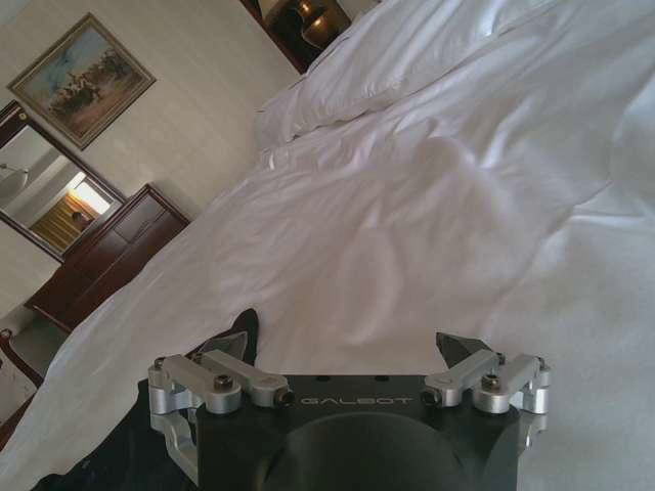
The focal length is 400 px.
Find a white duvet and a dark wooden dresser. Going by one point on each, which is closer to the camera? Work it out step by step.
White duvet: at (478, 199), depth ≈ 28.0 cm
Dark wooden dresser: at (115, 251), depth ≈ 279.3 cm
Comparison: 28.0 < 279.3
Closer to the camera: white duvet
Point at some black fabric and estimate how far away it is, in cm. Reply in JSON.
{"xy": [130, 460], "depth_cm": 41.2}
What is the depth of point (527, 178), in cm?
26.6
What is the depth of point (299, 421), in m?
0.108
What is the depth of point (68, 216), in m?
3.017
